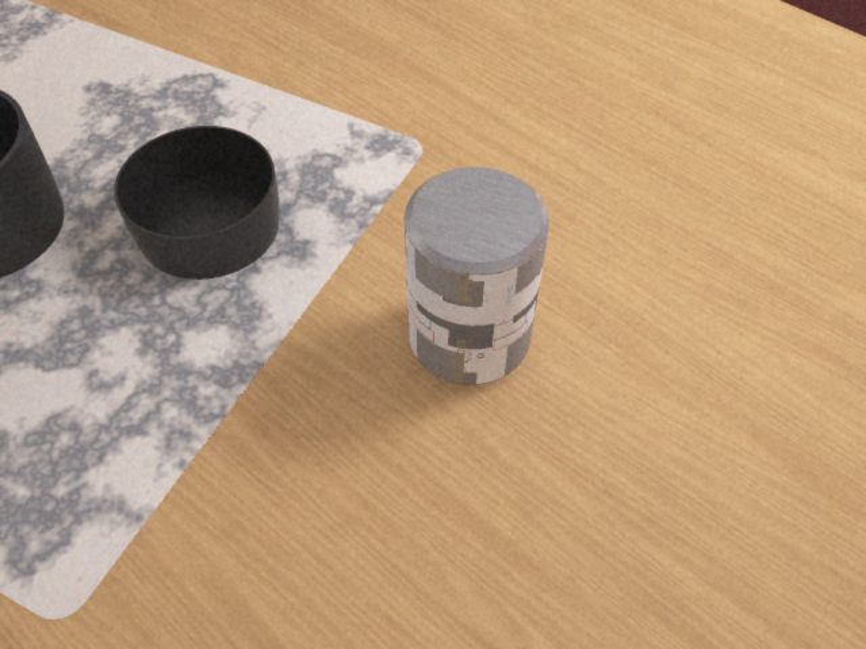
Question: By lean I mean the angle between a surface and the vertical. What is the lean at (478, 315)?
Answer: approx. 0°

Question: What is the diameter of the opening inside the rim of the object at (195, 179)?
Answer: approx. 10 cm

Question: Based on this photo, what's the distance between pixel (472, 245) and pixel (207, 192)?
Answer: approx. 25 cm

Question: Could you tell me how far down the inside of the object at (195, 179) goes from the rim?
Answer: approx. 4 cm

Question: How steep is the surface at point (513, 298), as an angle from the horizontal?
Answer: approx. 90°

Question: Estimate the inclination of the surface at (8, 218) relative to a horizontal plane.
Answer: approx. 88°

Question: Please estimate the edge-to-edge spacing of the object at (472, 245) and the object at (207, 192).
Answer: approx. 11 cm

